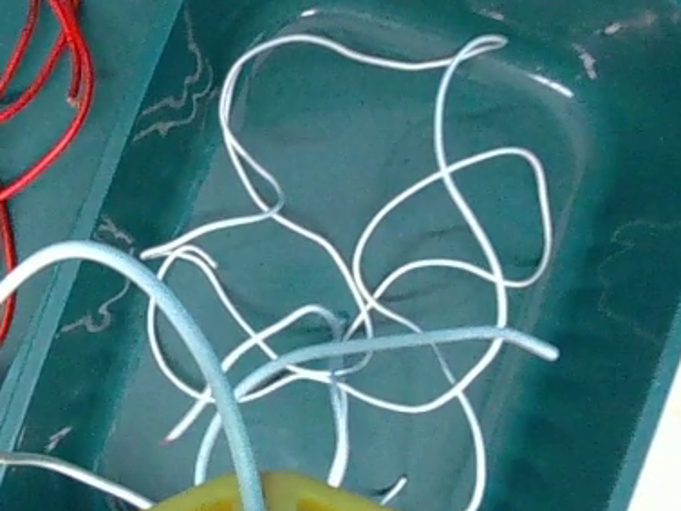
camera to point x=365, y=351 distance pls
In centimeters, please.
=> 25.4 cm
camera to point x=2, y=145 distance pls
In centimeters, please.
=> 25.3 cm
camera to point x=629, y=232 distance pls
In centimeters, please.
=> 23.4 cm
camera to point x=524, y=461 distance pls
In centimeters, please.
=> 24.2 cm
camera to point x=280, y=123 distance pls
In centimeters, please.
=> 25.5 cm
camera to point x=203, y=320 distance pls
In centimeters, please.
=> 25.1 cm
